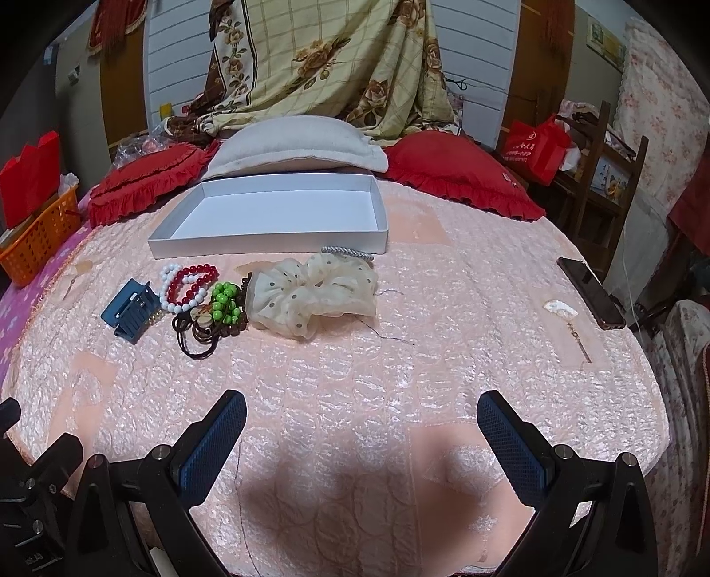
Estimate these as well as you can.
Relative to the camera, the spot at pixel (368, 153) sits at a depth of 19 in.
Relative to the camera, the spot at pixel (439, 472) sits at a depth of 7 in.
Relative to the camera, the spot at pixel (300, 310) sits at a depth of 9 in.
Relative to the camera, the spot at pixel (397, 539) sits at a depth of 5 in.
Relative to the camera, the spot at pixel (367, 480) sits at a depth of 7 in.
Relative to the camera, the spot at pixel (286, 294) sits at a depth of 10 in.
